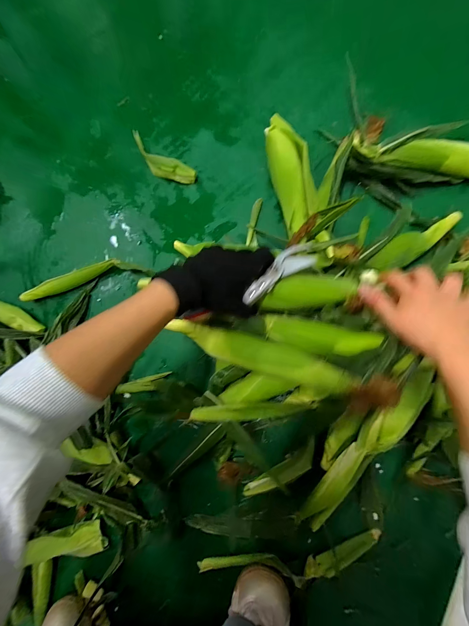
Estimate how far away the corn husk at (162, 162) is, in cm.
52.4
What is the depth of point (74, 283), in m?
0.507
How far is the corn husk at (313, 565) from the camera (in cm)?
41.3
